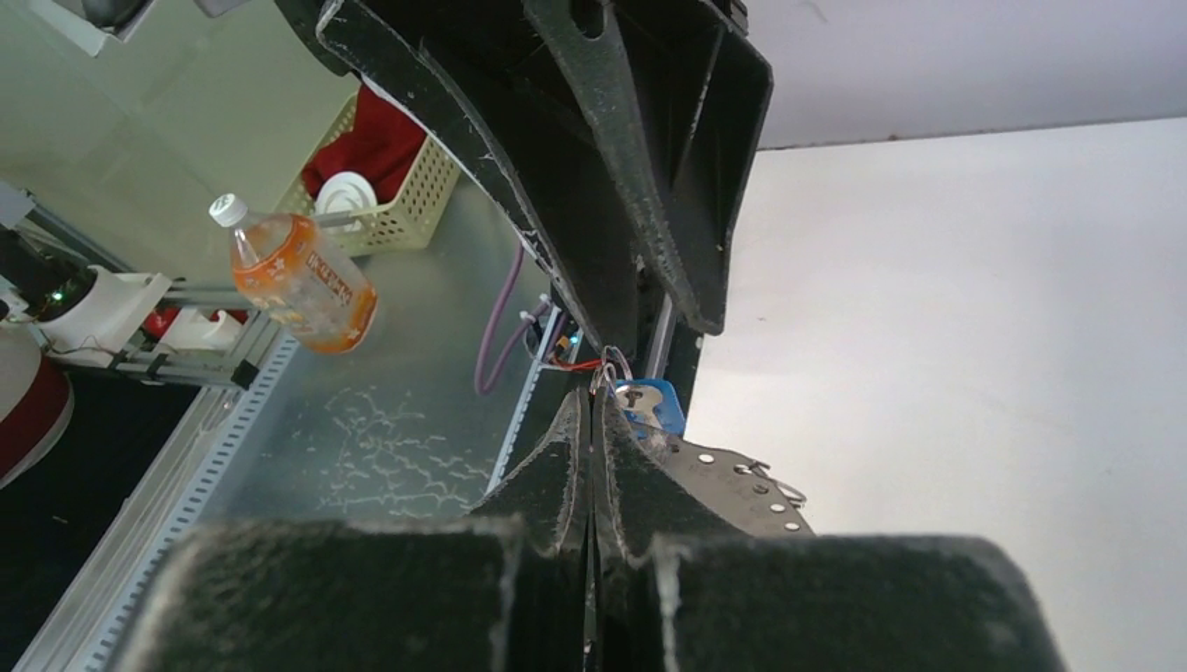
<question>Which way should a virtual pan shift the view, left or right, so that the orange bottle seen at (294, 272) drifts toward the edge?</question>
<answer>right</answer>
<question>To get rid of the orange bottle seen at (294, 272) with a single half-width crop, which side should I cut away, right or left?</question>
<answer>left</answer>
